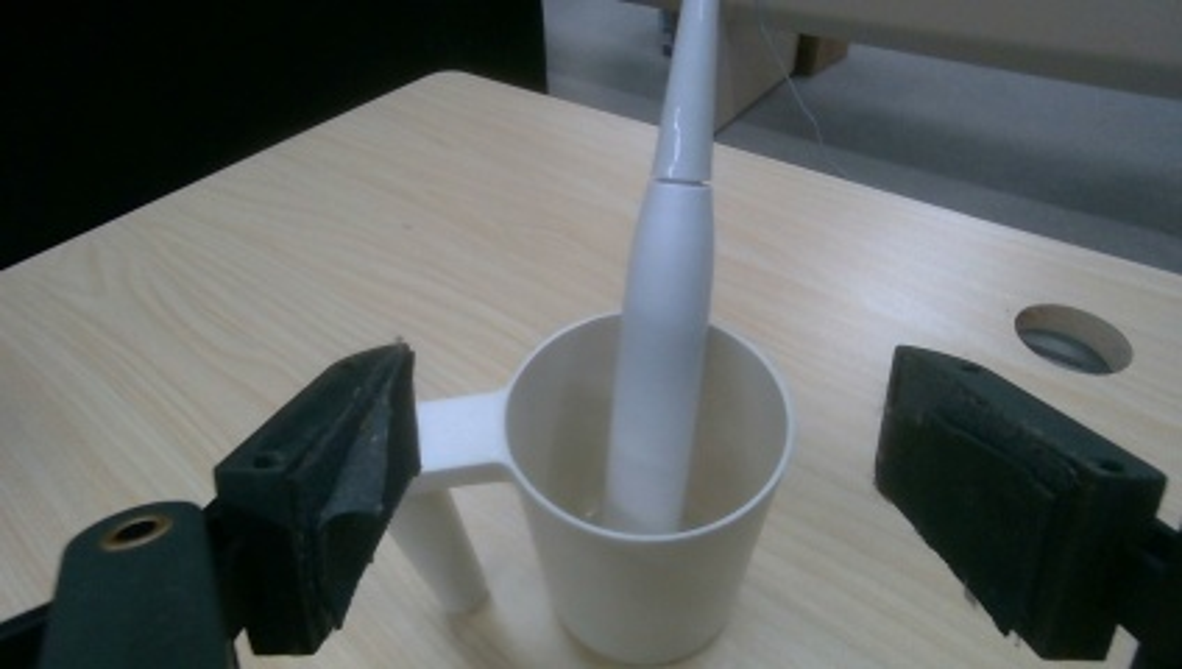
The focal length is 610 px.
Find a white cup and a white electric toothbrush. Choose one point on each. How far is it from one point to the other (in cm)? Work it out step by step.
White cup: at (642, 589), depth ~ 15.4 cm
White electric toothbrush: at (670, 266), depth ~ 15.5 cm
Offset across the image ~ 8.3 cm
Depth offset = 15.5 - 15.4 = 0.1 cm
Straight-line distance = sqrt(offset across the image**2 + depth offset**2) = sqrt(8.3**2 + 0.1**2) = 8.3 cm
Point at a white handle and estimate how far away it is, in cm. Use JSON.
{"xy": [461, 425], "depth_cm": 15.6}
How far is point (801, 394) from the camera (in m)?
0.283
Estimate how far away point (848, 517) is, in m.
0.239
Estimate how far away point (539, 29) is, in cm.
146.1
